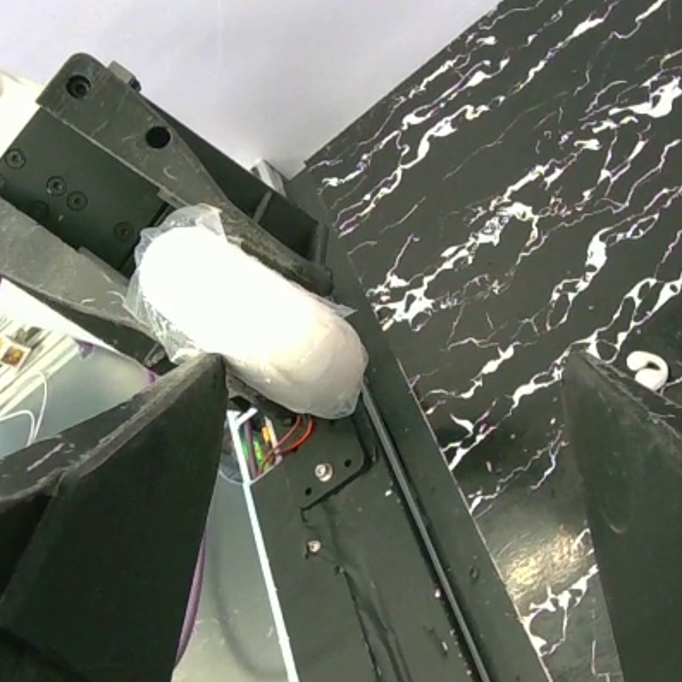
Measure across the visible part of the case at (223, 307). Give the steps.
Real size ≈ 6.9 cm
Opposite edges: (140, 241), (354, 410)
Size in the image = √((354 - 140)² + (410 - 241)²) = 273 px
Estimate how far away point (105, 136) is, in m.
0.209
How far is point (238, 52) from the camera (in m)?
0.681
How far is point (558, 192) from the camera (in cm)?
54.2
